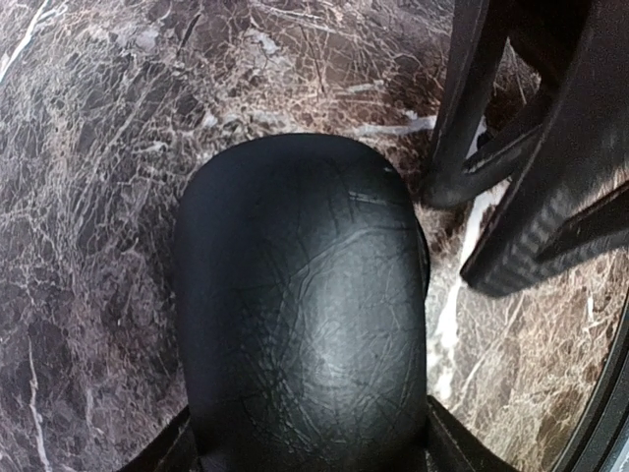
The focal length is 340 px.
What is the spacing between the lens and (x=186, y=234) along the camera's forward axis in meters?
0.075

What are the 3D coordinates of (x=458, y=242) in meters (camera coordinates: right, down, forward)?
(0.053, 0.002, 0.109)

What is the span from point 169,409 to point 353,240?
0.093 m

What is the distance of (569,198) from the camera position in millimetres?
48

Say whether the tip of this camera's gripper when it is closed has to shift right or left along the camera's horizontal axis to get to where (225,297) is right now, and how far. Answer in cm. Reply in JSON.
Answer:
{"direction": "left", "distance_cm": 2.0}

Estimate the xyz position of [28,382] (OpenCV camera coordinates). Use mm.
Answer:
(-123, 64, 104)

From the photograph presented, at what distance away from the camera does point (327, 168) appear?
73 millimetres

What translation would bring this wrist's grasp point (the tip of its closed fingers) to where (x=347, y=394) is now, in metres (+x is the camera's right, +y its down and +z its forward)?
(0.007, -0.020, -0.024)

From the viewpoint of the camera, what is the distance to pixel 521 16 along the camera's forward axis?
0.066 meters

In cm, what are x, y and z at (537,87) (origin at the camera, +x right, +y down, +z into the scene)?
(10.0, -6.5, 11.3)

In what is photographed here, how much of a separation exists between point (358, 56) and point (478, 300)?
0.099 meters

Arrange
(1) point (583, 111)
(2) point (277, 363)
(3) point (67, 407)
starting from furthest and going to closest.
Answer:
(3) point (67, 407), (2) point (277, 363), (1) point (583, 111)

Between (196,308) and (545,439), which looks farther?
(545,439)

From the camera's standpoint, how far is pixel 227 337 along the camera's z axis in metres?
0.069

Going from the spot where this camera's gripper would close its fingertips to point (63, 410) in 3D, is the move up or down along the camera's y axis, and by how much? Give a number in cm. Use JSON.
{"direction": "down", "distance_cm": 1.9}

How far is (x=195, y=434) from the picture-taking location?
73mm

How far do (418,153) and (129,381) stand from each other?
5.23 inches

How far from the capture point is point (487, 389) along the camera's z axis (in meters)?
0.107

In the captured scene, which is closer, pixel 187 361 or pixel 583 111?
pixel 583 111

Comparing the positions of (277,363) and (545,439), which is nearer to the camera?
(277,363)

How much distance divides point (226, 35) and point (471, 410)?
17.1cm

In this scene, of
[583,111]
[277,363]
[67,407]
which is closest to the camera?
[583,111]

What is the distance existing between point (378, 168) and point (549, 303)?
9.6 centimetres

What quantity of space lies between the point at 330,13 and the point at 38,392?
0.202 meters

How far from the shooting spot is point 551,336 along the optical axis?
10.8cm

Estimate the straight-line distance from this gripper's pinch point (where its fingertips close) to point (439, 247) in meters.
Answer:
0.069

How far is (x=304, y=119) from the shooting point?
111mm
